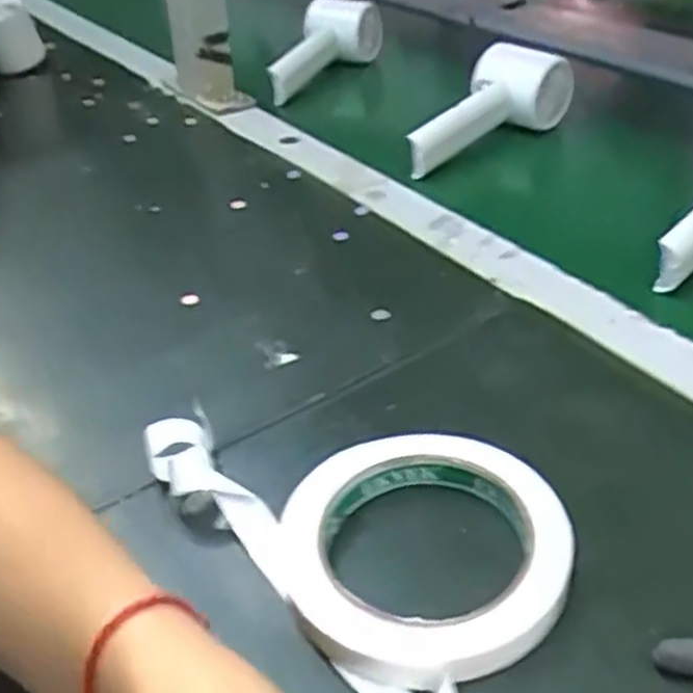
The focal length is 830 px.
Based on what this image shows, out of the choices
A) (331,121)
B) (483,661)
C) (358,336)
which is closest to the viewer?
(483,661)

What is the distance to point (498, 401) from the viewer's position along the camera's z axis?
38.1 cm

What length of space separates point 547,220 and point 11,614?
1.721ft

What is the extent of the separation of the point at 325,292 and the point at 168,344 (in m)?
0.09

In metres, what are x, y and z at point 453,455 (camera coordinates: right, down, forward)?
(0.044, 0.044, 0.340)

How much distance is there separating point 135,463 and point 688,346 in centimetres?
26.5

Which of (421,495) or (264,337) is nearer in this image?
(421,495)

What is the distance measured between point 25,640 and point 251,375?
0.612 ft

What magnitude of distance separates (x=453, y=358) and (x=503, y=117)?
0.913 feet

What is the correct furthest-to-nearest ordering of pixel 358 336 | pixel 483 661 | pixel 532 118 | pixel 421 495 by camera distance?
pixel 532 118
pixel 358 336
pixel 421 495
pixel 483 661

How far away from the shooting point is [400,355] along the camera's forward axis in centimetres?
42.3

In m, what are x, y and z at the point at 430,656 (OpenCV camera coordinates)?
(0.027, 0.100, 0.271)

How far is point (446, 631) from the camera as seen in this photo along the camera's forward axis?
0.908 feet

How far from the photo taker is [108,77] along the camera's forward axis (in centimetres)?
79.1

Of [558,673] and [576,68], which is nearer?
[558,673]

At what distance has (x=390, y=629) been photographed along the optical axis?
279 millimetres

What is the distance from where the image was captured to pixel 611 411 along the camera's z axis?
0.38 meters

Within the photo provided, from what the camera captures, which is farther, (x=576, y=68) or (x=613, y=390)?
(x=576, y=68)

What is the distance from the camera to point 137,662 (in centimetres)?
19.8

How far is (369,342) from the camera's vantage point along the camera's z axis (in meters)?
0.43

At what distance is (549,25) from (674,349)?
0.59 metres

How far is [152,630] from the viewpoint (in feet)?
0.68

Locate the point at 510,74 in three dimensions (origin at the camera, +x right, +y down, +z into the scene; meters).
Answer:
(0.123, -0.203, 0.616)
